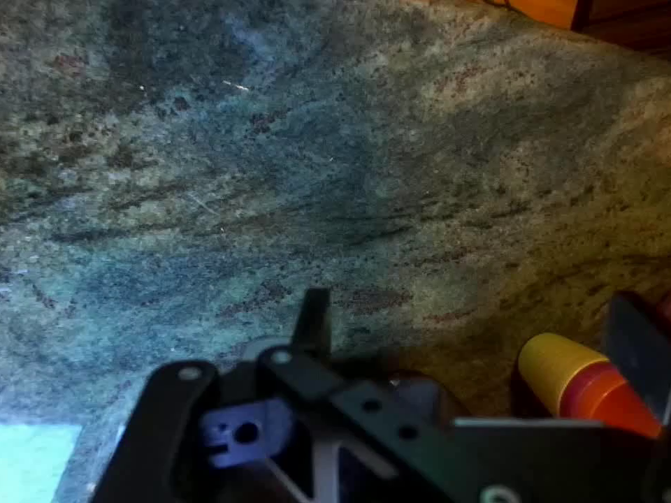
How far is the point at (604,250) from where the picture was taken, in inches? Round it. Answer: About 20 inches.
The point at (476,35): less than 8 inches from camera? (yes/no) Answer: No.
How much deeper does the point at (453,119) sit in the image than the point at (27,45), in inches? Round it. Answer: About 3 inches.
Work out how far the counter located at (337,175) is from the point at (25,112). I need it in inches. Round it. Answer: About 9 inches.
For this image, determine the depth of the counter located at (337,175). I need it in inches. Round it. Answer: About 17 inches.
